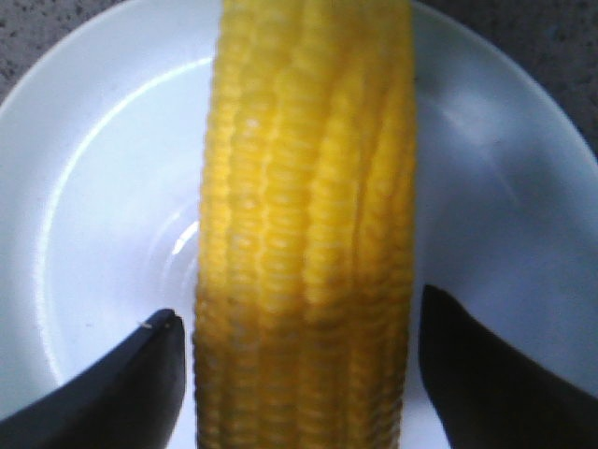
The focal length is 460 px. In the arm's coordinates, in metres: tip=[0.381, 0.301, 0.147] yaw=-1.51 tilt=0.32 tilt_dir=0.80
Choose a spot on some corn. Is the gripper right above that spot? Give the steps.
Corn: at (306, 210)
Going straight down, the gripper lands at: (307, 340)
Offset right in the image ≈ 0.007 m
Offset up in the image ≈ 0.037 m
Image right, in the arm's axes = (cos(yaw), sin(yaw)) = (cos(-1.51), sin(-1.51)) = (0.061, -0.998)
Image up, in the arm's axes = (-sin(yaw), cos(yaw)) = (0.998, 0.061)
Move = offset right * image right + offset up * image up = 0.007 * (0.061, -0.998) + 0.037 * (0.998, 0.061) = (0.037, -0.005) m
Target = tip + move = (0.381, 0.301) + (0.037, -0.005) = (0.418, 0.296) m
Distance to move = sqrt(0.037^2 + (-0.005)^2) = 0.037 m
Lined up (within 0.02 m)? 0.037 >= 0.02, so no
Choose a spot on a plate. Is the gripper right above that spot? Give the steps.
Plate: at (103, 122)
Going straight down, the gripper lands at: (307, 340)
Offset right in the image ≈ -0.060 m
Offset up in the image ≈ 0.057 m
Image right, in the arm's axes = (cos(yaw), sin(yaw)) = (cos(-1.51), sin(-1.51)) = (0.061, -0.998)
Image up, in the arm's axes = (-sin(yaw), cos(yaw)) = (0.998, 0.061)
Move = offset right * image right + offset up * image up = -0.060 * (0.061, -0.998) + 0.057 * (0.998, 0.061) = (0.053, 0.063) m
Target = tip + move = (0.381, 0.301) + (0.053, 0.063) = (0.434, 0.364) m
Distance to move = sqrt(0.053^2 + 0.063^2) = 0.082 m
Lined up (within 0.02 m)? 0.082 >= 0.02, so no
